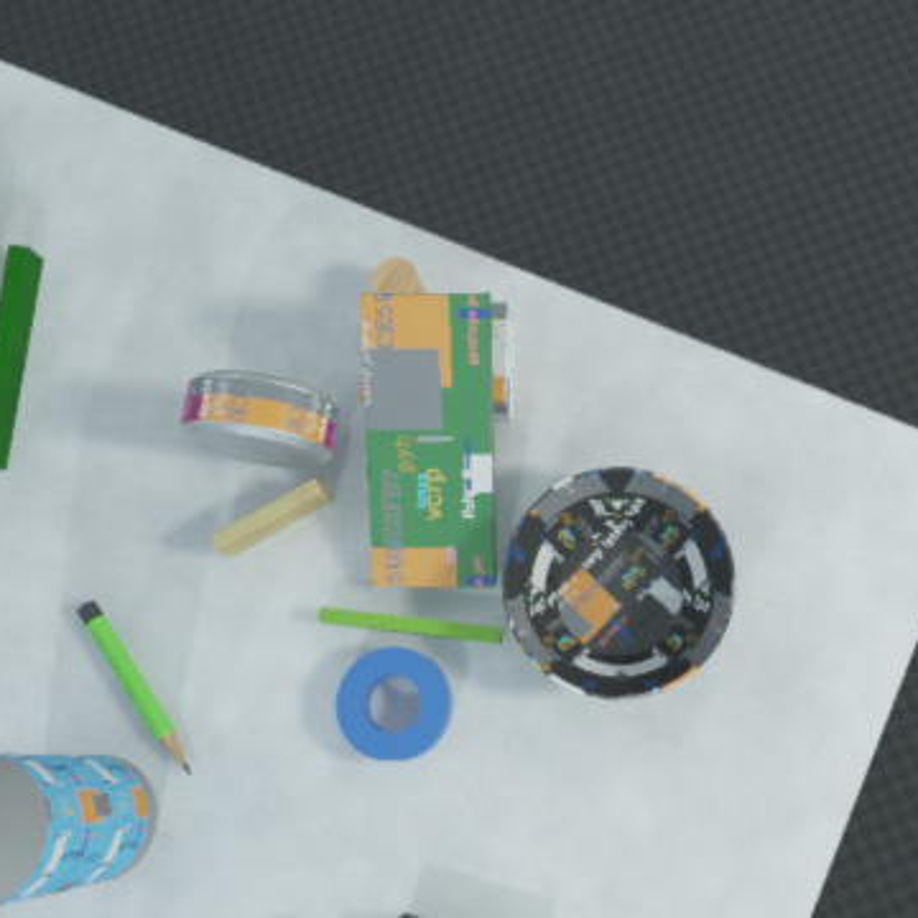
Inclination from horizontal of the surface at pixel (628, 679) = 62 degrees
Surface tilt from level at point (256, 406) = 15 degrees
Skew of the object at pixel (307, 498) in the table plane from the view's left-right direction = 28 degrees
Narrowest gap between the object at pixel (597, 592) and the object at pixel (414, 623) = 0.8 inches
